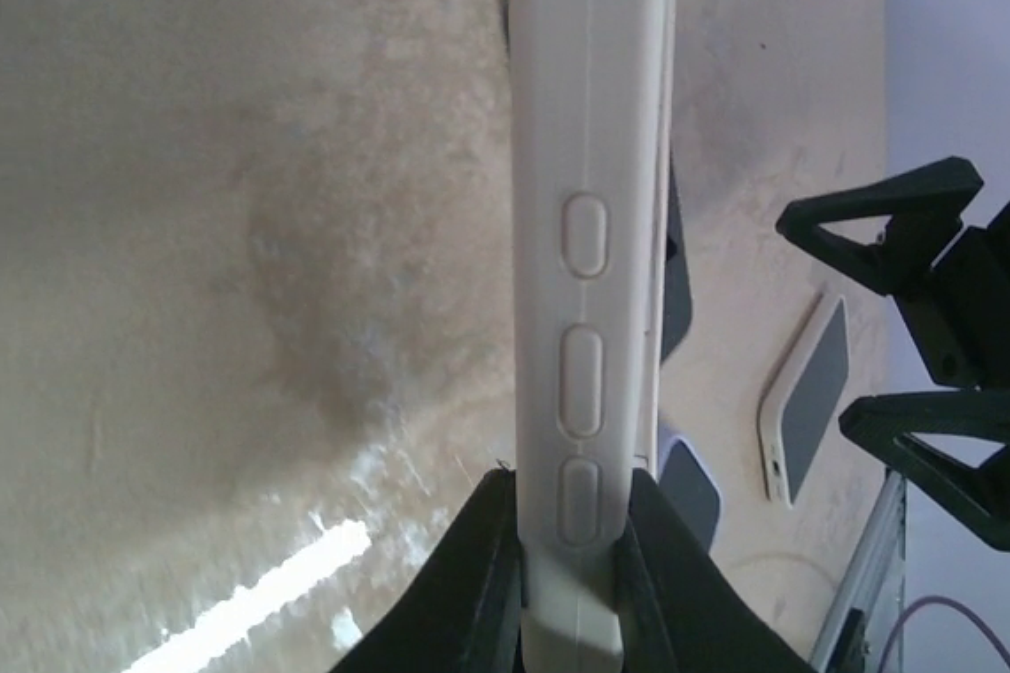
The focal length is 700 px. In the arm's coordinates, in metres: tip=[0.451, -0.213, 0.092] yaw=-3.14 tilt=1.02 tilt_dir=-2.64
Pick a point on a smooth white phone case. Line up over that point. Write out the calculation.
Smooth white phone case: at (592, 100)
Spot straight below the gripper: (255, 424)
Gap right in the picture: about -0.030 m (measured in the arm's xy plane; from this camera angle, the point appears right of the landing spot)
Gap up in the picture: about 0.048 m
Picture right, in the arm's axes = (cos(yaw), sin(yaw)) = (cos(-3.14), sin(-3.14)) = (-1.000, -0.002)
Picture up, in the arm's axes = (-sin(yaw), cos(yaw)) = (0.002, -1.000)
Move = gap right * picture right + gap up * picture up = -0.030 * (-1.000, -0.002) + 0.048 * (0.002, -1.000) = (0.030, -0.048) m
Target = tip + move = (0.451, -0.213) + (0.030, -0.048) = (0.481, -0.261) m
Distance to move = sqrt(0.030^2 + (-0.048)^2) = 0.057 m
Lined up before the move (within 0.02 m)? 0.057 >= 0.02, so no
